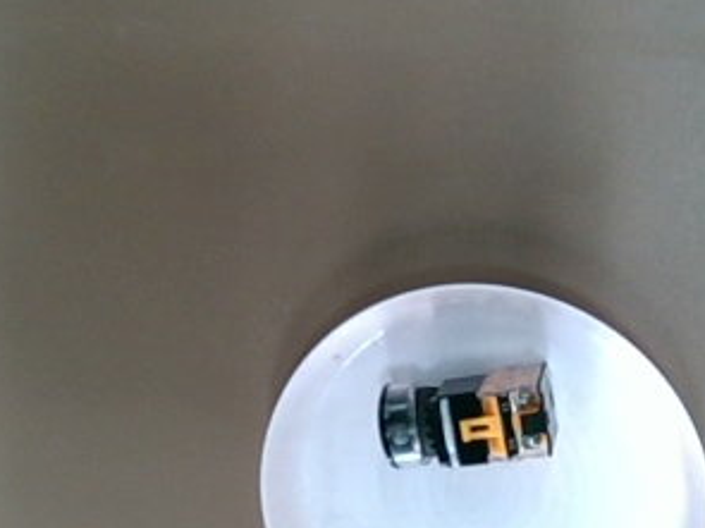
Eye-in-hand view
The range from the camera to the spot at pixel (467, 91) is 36.5cm.
Comparing the spot at pixel (87, 266) with the spot at pixel (596, 175), the nearer to the camera is the spot at pixel (596, 175).
A string stretched from the spot at pixel (503, 230) to the spot at pixel (543, 404) would measure 7.3cm.
